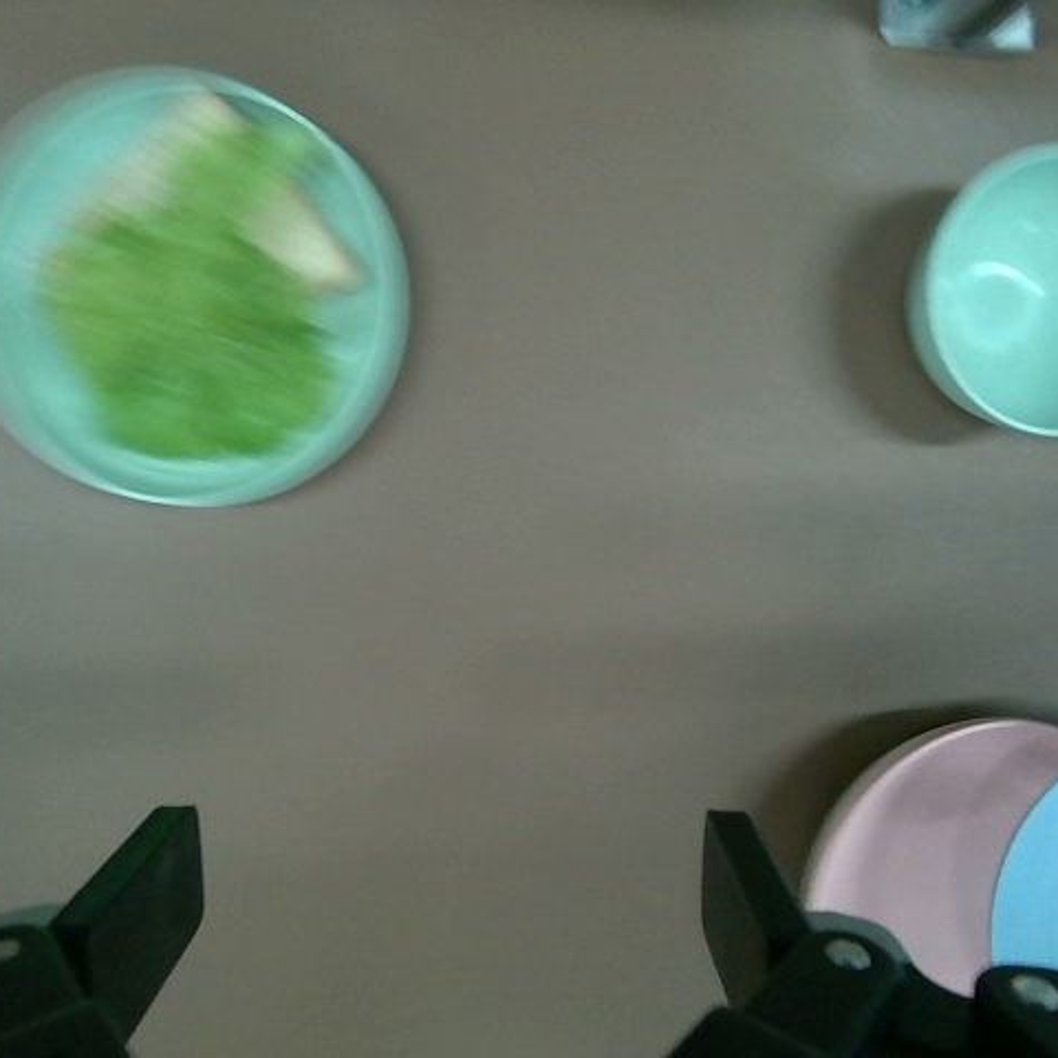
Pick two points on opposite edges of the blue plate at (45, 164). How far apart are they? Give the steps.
Physical size ~ 20.1 cm
Opposite edges: (176, 69), (176, 503)
Size in the image = 503 - 69 = 434 px
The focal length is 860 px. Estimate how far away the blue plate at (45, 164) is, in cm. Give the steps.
Depth = focal length * physical size / size in the image = 860 * 20.1 / 434 = 39.8 cm
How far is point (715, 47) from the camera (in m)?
0.43
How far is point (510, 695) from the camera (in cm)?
43.9
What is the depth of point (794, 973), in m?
0.10
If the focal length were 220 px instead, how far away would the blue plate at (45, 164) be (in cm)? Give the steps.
Depth = focal length * physical size / size in the image = 220 * 20.1 / 434 = 10.2 cm
